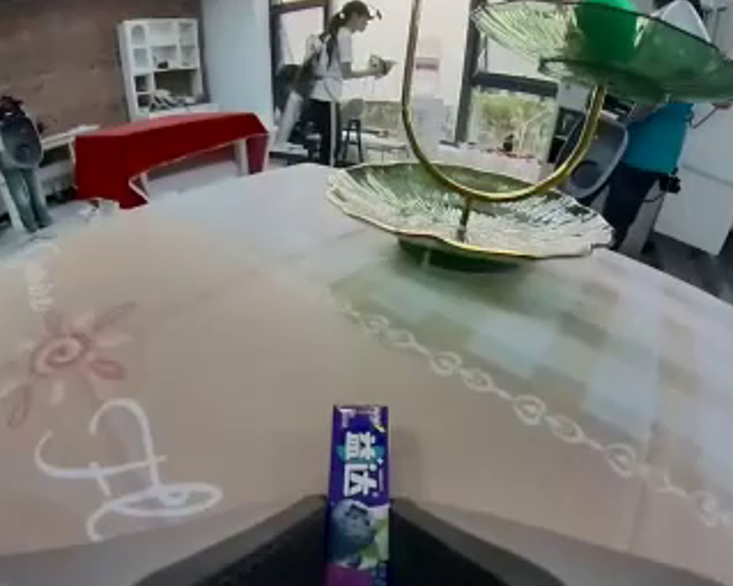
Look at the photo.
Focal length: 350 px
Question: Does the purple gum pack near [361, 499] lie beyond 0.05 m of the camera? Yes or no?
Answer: yes

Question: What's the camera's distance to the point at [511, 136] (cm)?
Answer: 305.7 cm

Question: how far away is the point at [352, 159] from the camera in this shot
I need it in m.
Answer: 3.525 m

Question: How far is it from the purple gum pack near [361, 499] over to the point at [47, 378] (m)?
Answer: 0.194 m

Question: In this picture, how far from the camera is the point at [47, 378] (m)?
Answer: 0.155 m

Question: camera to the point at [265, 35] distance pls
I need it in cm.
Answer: 381.4 cm

